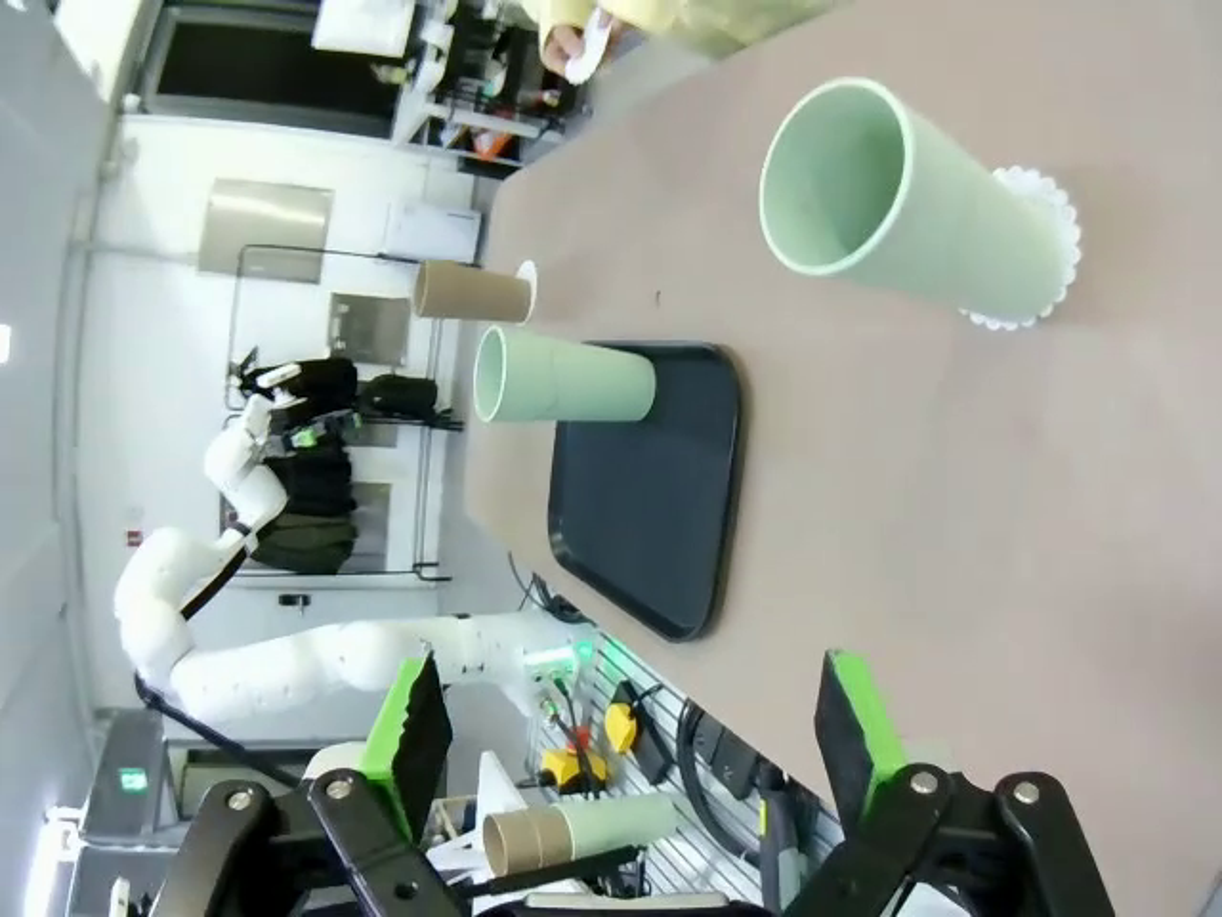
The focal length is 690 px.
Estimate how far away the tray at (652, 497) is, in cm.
66.7
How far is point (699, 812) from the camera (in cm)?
79.6
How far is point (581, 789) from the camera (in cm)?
101.0
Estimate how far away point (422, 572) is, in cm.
447.0
